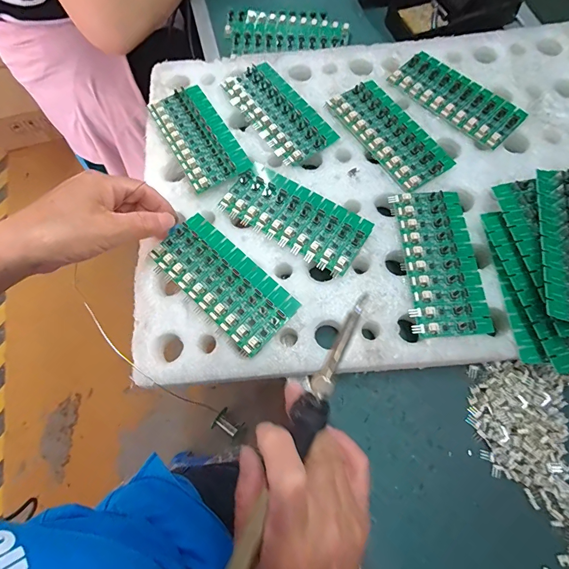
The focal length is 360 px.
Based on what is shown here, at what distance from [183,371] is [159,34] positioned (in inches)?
25.72

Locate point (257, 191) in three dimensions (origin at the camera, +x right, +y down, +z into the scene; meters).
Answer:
(-0.026, -0.091, 0.351)

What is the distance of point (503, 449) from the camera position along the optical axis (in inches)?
11.49

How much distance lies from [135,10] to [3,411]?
115.6cm

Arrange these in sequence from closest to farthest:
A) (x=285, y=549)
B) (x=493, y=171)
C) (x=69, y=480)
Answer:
(x=285, y=549)
(x=493, y=171)
(x=69, y=480)

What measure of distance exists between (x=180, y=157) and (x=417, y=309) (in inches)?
10.64

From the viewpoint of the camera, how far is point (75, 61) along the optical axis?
63.8cm

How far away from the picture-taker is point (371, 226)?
1.107 feet

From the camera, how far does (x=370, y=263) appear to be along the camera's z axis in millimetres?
324

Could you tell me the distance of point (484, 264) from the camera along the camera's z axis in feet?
1.053

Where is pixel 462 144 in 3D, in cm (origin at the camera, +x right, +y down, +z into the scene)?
(18.2, -14.2, 36.6)

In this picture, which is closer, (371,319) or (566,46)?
(371,319)

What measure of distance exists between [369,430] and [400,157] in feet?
0.852

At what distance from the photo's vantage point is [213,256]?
33.0cm

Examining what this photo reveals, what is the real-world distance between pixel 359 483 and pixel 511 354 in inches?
6.62

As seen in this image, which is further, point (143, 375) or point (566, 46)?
point (566, 46)

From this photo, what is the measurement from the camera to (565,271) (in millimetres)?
278

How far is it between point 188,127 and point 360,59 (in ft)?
0.705

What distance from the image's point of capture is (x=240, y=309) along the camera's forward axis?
0.312m

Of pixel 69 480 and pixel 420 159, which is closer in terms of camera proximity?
pixel 420 159

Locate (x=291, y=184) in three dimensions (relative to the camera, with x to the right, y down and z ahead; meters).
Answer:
(0.007, -0.099, 0.354)

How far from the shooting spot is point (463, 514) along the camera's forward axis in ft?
0.943

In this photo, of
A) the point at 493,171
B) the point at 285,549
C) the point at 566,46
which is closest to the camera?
the point at 285,549
